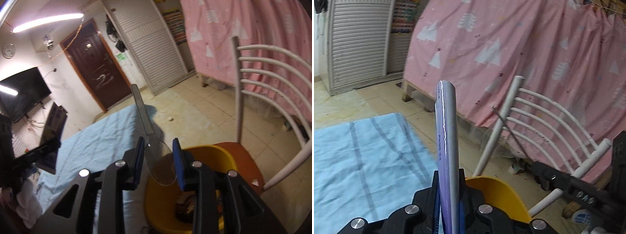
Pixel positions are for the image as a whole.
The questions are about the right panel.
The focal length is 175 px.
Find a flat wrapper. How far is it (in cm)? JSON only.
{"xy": [446, 155], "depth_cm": 9.6}
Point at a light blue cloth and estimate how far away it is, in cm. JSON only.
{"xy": [314, 175], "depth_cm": 19.4}
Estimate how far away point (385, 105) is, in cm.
171.7
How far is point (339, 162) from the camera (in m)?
0.225
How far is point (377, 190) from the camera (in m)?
0.211
